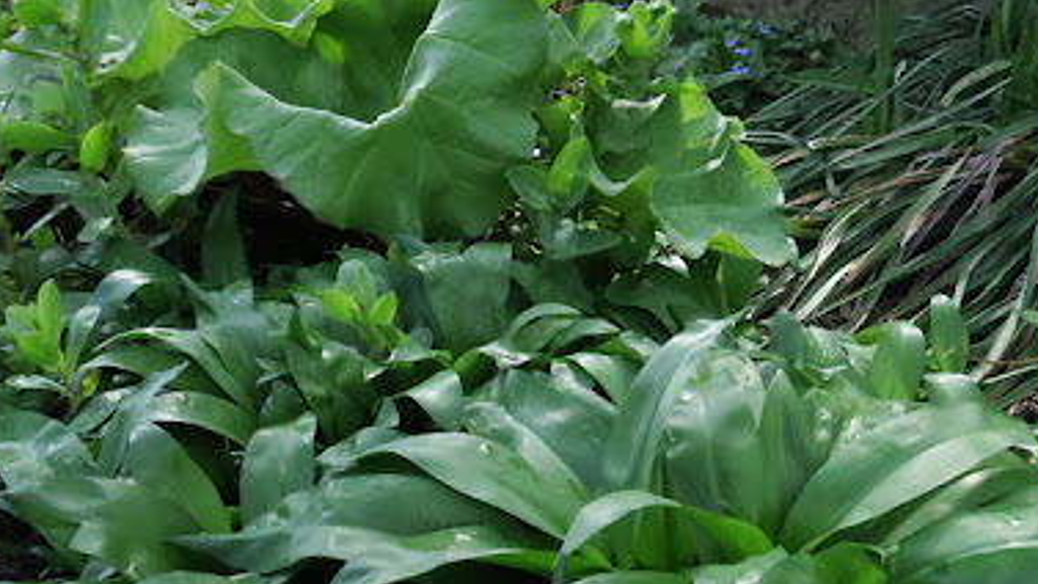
Q: Depth of the light green new leaf at x=425, y=125 from the viewer? Measure in cm.
A: 150 cm
